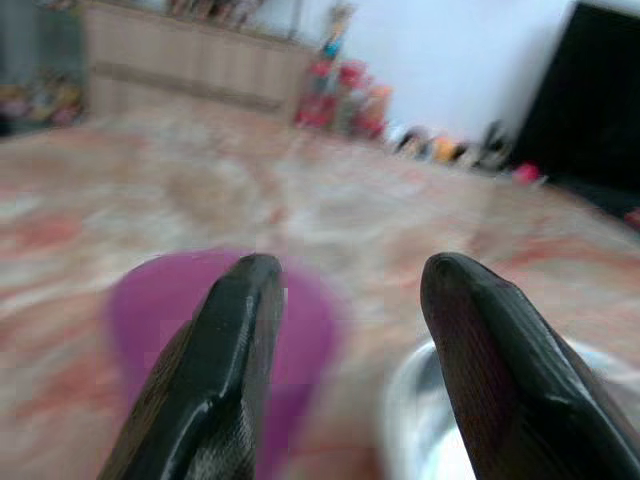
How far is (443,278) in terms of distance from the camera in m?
0.09

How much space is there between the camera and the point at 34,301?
23.5 cm

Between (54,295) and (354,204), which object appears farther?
(354,204)

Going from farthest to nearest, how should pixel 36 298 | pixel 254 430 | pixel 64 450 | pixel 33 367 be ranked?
pixel 36 298, pixel 33 367, pixel 64 450, pixel 254 430

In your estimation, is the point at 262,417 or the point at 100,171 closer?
the point at 262,417

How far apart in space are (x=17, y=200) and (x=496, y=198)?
720mm

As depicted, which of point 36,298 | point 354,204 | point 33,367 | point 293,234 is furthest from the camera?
point 354,204

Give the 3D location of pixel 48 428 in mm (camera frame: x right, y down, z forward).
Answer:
(-114, 78, 167)

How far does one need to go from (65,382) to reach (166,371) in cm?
16.8

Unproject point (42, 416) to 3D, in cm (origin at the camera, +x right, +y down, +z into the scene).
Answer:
(-12.0, 7.5, 17.2)

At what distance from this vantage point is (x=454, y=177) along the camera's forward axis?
2.742 feet

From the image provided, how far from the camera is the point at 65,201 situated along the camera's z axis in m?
0.36

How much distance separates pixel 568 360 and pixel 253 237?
328 mm

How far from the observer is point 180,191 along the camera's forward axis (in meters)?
0.44

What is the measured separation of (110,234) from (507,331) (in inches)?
12.92

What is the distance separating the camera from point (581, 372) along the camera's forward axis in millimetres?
60

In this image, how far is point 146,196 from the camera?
1.335ft

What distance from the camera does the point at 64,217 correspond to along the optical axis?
1.096 feet

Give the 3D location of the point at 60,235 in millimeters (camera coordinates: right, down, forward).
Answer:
(-201, -4, 307)

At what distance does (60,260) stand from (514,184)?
2.877ft

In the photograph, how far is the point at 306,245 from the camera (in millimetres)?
381

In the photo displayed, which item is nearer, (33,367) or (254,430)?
(254,430)

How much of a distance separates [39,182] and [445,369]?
0.43 m
